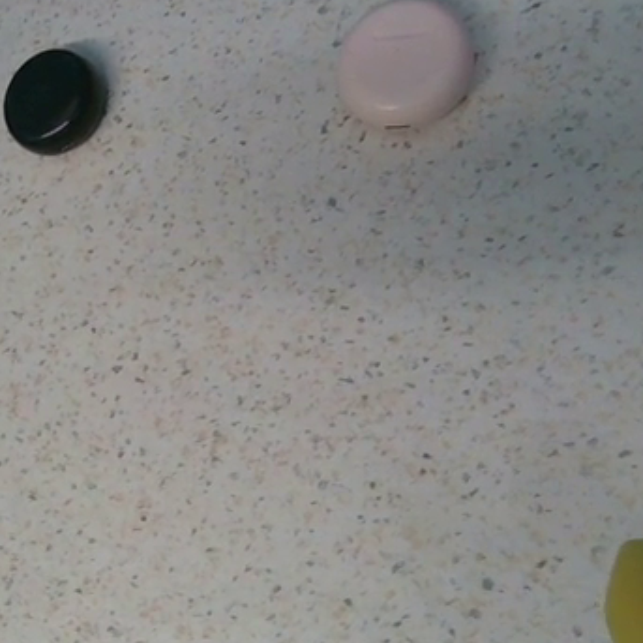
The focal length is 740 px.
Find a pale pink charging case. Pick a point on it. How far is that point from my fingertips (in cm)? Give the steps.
Where the fingertips would meet: at (242, 578), depth ≈ 9.3 cm
Pale pink charging case: at (405, 68), depth ≈ 26.0 cm
Ahead = object depth − fingertip depth = 26.0 − 9.3 = 16.7 cm
Right of the fingertips ≈ 6.1 cm
Down from the fingertips ≈ -11.9 cm
Total distance = √(ahead² + right² + down²) = √(16.7² + 6.1² + (-11.9)²) = 21.4 cm
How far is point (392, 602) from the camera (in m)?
0.24
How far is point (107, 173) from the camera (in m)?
0.33
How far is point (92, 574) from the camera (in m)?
0.29
